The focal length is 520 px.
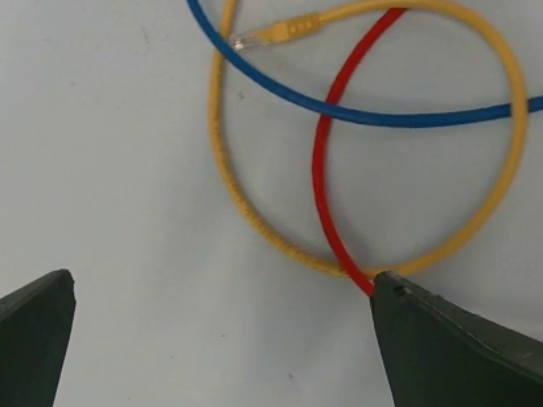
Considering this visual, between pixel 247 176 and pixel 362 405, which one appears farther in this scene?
pixel 247 176

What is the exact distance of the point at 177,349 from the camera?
0.27m

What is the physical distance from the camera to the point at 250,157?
10.53 inches

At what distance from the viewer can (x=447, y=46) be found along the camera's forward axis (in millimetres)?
245

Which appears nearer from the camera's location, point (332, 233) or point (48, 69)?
point (332, 233)

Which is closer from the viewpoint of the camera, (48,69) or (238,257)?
(238,257)

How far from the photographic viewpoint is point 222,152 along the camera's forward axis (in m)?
0.27

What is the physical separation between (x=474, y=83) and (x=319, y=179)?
8.0 cm

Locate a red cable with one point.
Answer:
[320, 189]

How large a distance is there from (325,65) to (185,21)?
85 millimetres

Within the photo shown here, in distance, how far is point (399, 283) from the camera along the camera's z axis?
0.13 metres

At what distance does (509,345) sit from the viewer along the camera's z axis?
0.307 feet

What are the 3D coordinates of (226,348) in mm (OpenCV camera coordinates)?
(-23, 74, 261)

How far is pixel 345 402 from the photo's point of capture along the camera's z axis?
241 millimetres

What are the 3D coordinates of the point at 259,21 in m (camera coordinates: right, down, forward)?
(-0.007, -0.095, 0.274)

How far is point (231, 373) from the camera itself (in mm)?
258

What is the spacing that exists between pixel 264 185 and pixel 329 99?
52 millimetres

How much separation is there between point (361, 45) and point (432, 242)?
0.10 metres
